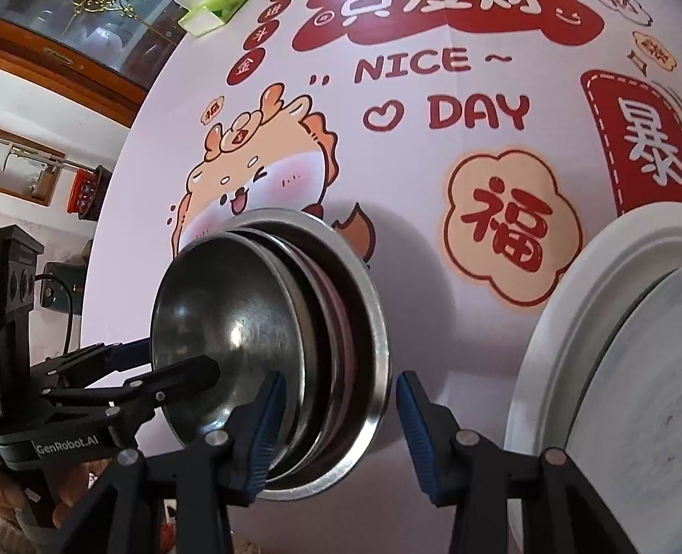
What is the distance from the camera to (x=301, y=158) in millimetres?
219

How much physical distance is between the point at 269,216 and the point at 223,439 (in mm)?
111

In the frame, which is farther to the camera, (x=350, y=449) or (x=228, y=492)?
(x=350, y=449)

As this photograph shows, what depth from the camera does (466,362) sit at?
146 millimetres

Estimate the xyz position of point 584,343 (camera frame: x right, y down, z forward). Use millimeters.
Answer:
(116, 29, 111)

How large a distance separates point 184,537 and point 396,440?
5.37 inches

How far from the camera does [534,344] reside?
11.9cm

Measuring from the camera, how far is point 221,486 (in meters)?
0.059

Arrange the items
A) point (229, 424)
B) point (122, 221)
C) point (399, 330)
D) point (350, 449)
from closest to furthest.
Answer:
point (229, 424)
point (350, 449)
point (399, 330)
point (122, 221)

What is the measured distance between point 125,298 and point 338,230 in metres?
0.284

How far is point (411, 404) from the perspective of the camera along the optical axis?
96 mm

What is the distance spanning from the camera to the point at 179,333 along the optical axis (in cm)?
15.6

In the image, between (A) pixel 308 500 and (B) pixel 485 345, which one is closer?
(B) pixel 485 345

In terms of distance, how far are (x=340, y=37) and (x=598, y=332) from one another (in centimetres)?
31.5

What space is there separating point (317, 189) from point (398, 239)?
7.0cm

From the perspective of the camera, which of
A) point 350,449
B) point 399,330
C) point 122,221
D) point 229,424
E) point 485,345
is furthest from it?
point 122,221

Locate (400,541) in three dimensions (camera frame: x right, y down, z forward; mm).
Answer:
(37, 161, 136)

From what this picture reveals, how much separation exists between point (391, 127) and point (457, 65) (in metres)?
0.077

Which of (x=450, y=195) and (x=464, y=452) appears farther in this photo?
(x=450, y=195)

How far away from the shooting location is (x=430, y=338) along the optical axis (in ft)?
0.515

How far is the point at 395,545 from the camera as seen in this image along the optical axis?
0.136 m

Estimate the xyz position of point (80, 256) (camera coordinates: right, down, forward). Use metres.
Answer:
(-1.344, -0.135, 1.173)

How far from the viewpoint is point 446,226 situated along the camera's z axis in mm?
165
